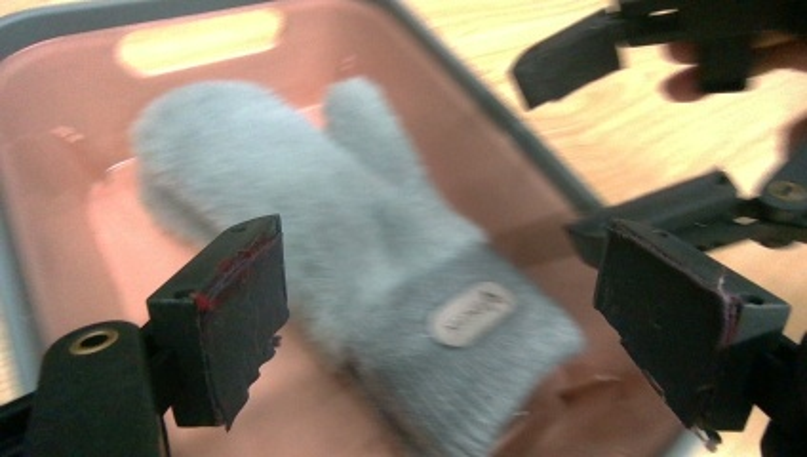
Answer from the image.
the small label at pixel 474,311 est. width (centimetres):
1.7
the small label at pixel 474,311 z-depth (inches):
6.1
